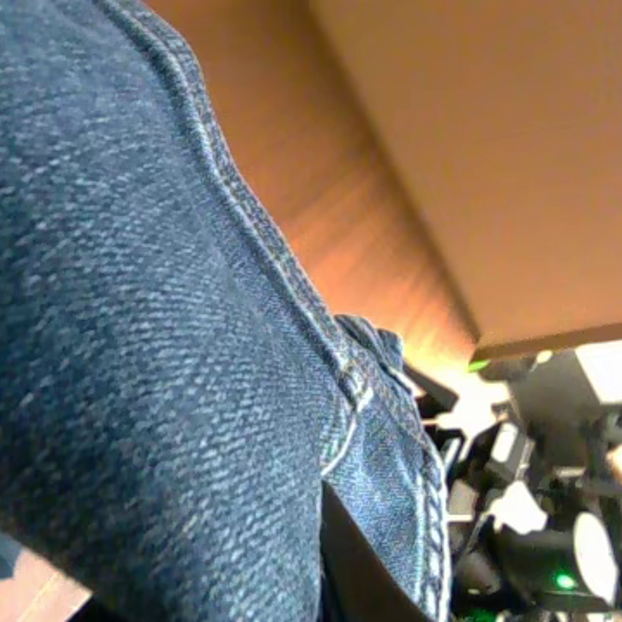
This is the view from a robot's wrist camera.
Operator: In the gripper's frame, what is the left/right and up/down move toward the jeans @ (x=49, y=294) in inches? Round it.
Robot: 1 inch to the left and 2 inches up should do it.
